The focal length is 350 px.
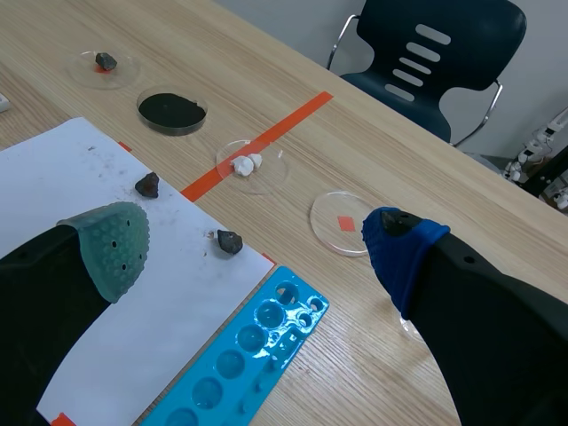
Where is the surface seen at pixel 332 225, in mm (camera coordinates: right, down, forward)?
(51, 17, 415)

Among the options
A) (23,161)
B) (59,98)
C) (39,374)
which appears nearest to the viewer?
(39,374)

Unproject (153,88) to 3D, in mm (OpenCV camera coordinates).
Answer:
(-189, -171, 480)

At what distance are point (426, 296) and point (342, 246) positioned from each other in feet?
1.000

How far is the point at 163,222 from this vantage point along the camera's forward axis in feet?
1.189

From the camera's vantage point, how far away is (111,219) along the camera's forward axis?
0.104 meters

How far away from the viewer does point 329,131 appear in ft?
1.715

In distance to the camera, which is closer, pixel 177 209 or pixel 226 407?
pixel 226 407

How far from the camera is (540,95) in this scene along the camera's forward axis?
58.93 inches

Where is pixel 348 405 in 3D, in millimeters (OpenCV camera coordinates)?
(51, 170, 301)

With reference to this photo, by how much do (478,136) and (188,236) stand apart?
175.0 centimetres

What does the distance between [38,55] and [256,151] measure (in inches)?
12.91

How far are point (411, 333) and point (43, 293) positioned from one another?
347mm

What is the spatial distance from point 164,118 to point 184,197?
12.8 cm

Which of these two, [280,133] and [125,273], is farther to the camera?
[280,133]

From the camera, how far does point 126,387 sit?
26.7 centimetres

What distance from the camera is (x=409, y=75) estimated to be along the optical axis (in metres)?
1.190

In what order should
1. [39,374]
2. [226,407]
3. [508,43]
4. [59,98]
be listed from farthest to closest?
[508,43] → [59,98] → [226,407] → [39,374]

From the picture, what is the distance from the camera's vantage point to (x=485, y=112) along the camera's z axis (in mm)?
1533

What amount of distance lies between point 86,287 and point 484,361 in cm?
10.4

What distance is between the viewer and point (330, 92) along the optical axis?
0.587 meters

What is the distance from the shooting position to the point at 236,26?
64.0cm
